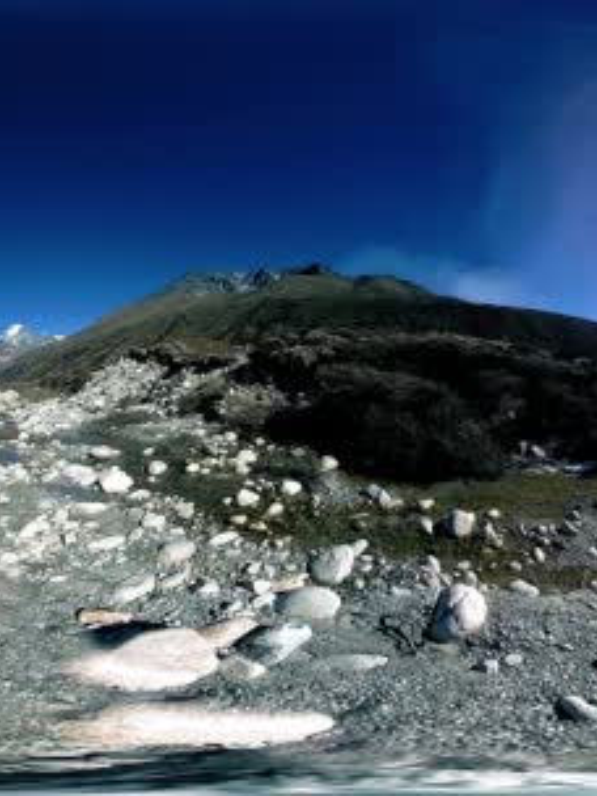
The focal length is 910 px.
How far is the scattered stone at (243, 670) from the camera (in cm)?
701.6
